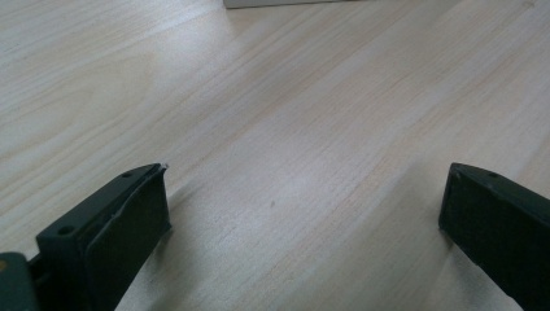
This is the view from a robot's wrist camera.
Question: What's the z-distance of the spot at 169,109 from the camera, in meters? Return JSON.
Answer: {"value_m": 0.120}

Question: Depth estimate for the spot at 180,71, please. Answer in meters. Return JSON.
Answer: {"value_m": 0.129}

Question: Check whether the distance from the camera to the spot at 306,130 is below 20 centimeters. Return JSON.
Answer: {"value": true}

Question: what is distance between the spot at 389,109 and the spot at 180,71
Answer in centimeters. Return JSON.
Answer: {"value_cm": 9.5}

